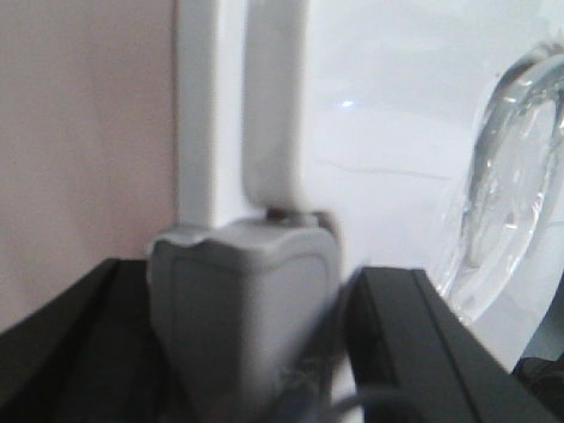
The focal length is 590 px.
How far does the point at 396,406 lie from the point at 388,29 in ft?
0.218

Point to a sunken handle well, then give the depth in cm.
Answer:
(519, 157), 21.4 cm

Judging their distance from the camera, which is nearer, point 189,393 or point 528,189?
point 189,393

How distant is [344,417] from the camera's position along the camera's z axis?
138 millimetres

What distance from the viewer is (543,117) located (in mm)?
217

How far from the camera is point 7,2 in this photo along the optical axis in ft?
0.336

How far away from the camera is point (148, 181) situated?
9.6 centimetres

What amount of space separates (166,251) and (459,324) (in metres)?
0.047

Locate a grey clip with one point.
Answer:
[238,336]

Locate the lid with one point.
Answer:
(280, 61)

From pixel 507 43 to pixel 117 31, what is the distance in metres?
0.119

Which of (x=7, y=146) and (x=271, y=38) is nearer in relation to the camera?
(x=271, y=38)

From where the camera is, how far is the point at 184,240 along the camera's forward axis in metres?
0.087

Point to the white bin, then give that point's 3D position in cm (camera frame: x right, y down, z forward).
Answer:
(387,133), at (2.1, -1.6, 12.0)

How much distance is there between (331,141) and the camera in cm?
9.9

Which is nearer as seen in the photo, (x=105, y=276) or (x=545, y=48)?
(x=105, y=276)

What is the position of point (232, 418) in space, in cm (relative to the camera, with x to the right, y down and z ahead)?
(-0.8, 3.3, 9.5)

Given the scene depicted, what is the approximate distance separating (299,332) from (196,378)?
18 millimetres

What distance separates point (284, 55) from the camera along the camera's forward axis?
8.6 centimetres

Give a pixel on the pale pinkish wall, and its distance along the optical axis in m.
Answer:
(66, 121), 0.104 m

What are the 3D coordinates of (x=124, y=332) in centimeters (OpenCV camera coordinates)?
(-2.4, 1.8, 9.0)

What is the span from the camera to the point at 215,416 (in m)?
0.096
